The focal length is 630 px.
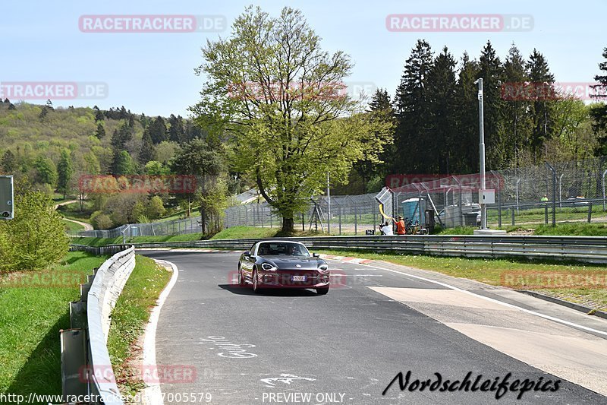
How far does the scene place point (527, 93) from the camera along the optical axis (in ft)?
247

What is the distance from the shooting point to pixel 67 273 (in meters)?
28.2

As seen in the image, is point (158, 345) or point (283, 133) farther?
point (283, 133)

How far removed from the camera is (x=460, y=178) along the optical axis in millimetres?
34625

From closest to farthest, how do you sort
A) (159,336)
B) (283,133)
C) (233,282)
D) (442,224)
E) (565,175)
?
(159,336), (233,282), (565,175), (442,224), (283,133)

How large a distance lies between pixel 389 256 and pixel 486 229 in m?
4.20

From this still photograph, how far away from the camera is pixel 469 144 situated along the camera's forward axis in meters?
70.4

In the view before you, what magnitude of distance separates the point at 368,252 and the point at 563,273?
44.8ft

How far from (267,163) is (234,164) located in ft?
10.3

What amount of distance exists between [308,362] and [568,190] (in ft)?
74.2

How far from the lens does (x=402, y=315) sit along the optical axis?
1108 cm

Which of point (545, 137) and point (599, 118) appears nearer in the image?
point (599, 118)

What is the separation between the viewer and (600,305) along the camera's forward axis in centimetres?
1225

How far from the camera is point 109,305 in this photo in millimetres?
9703

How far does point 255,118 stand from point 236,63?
391 centimetres

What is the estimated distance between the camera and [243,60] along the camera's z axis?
41.9 metres

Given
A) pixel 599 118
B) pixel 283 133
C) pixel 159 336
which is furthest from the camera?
pixel 599 118

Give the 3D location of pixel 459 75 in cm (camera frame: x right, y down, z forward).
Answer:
(1868, -1518, 7575)

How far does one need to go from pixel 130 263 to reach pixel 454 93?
198 feet

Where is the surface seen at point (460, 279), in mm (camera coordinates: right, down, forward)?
(4485, 2193, 18094)

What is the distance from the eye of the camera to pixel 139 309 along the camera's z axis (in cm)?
1121

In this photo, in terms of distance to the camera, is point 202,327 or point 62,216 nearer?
point 202,327

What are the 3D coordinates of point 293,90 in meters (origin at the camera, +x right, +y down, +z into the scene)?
(-0.68, -7.47, 42.03)
